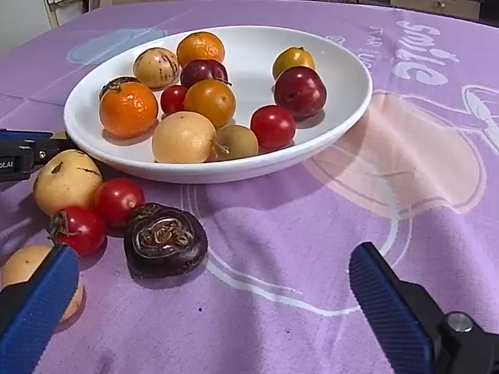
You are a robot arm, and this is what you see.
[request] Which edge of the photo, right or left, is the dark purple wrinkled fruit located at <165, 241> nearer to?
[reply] left
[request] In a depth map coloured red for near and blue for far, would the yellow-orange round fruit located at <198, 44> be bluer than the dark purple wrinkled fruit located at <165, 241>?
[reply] yes
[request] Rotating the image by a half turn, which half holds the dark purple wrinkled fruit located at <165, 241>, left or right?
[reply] right
